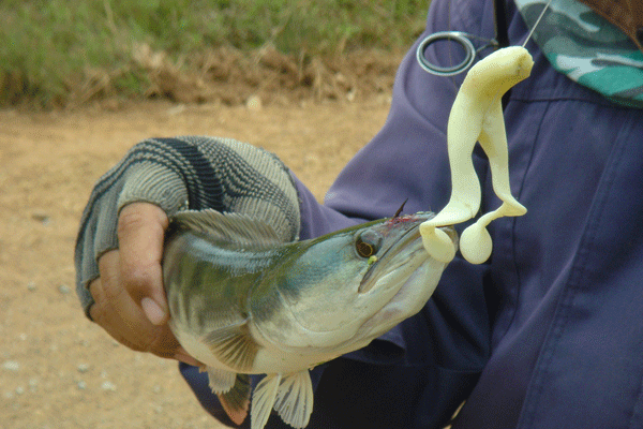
Operator: Checking: how far is the white soft plastic lure seen at (461,145) from the striped glove seen at (184,190)? Answer in a sentence.
Robot: The white soft plastic lure seen at (461,145) and the striped glove seen at (184,190) sit about 19.0 cm from each other.
Operator: Which is at less depth: the striped glove seen at (184,190) or the white soft plastic lure seen at (461,145)? Answer in a sentence.
Robot: Between the white soft plastic lure seen at (461,145) and the striped glove seen at (184,190), the nearer to the camera turns out to be the white soft plastic lure.
Operator: Work out how long the white soft plastic lure seen at (461,145) is. Answer in a sentence.
Robot: Judging from the image, the white soft plastic lure seen at (461,145) is about 9.2 cm long.
